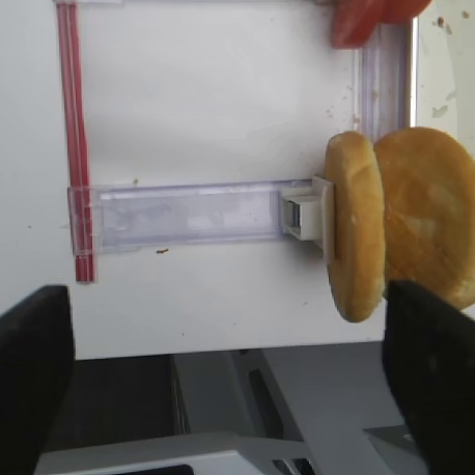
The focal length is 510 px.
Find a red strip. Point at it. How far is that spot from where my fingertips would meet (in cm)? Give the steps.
Where the fingertips would meet: at (230, 319), depth ≈ 12.1 cm
Red strip: at (66, 10), depth ≈ 27.6 cm
Forward = object depth - fingertip depth = 27.6 - 12.1 = 15.5 cm
Right of the fingertips ≈ -8.7 cm
Down from the fingertips ≈ -13.1 cm
Total distance = sqrt(forward^2 + right^2 + down^2) = sqrt(15.5^2 + (-8.7)^2 + (-13.1)^2) = 22.1 cm
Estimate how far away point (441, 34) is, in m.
0.30
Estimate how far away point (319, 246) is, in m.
0.28
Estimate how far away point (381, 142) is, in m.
0.26
